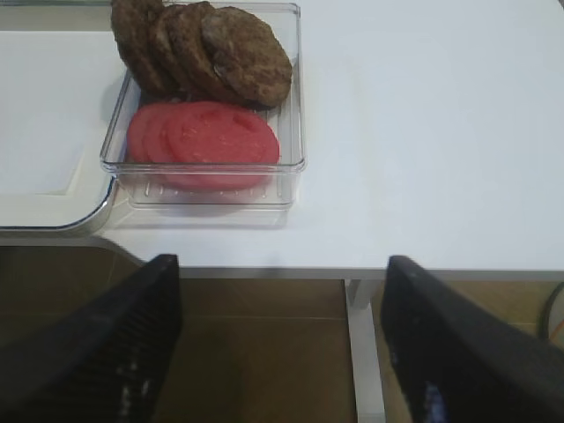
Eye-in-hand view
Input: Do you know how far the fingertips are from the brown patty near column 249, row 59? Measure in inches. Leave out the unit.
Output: 10.5
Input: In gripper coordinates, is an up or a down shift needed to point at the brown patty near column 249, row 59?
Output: up
